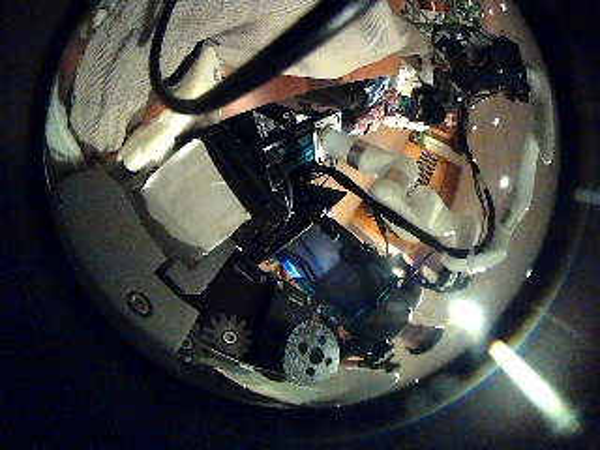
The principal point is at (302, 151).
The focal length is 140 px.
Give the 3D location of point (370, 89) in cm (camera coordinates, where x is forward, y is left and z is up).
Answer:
(77.4, -41.7, 38.5)

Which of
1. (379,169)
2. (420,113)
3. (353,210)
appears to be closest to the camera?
(420,113)

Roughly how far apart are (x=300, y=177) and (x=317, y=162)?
0.275ft

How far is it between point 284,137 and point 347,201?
11.642 feet

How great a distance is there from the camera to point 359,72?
0.390 metres

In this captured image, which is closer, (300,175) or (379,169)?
(379,169)

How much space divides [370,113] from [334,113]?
1.405 ft

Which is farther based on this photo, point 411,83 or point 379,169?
point 411,83

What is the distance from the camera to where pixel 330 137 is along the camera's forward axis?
455 mm

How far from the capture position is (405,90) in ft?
2.794

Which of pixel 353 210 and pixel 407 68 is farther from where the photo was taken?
pixel 353 210

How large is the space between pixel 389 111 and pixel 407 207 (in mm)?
801

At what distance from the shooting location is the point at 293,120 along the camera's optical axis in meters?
0.446

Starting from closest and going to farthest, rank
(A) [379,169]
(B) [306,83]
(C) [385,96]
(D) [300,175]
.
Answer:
(B) [306,83] → (A) [379,169] → (D) [300,175] → (C) [385,96]

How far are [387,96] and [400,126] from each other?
44.5 cm

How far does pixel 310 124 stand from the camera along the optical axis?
17.09 inches

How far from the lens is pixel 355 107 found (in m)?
0.807

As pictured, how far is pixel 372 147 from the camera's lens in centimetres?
37.6

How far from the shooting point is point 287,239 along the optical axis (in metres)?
0.337

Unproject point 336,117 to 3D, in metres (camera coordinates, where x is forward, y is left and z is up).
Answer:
(0.490, -0.122, 0.124)

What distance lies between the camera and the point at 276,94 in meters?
0.267

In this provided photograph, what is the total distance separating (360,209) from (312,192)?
14.952 ft

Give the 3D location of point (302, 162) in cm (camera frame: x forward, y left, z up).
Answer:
(49.1, -0.2, -3.6)
